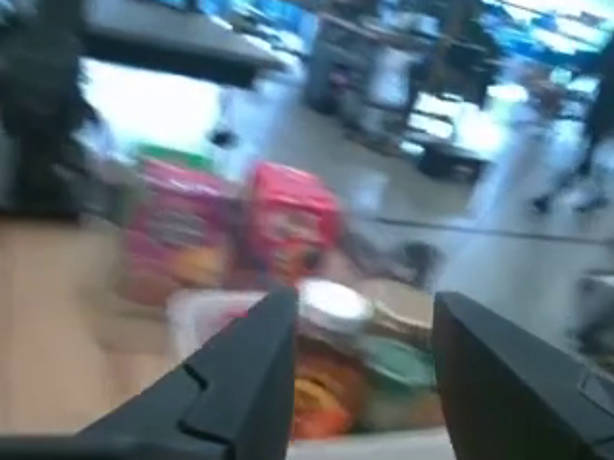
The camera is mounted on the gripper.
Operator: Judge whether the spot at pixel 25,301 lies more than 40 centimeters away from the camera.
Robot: yes
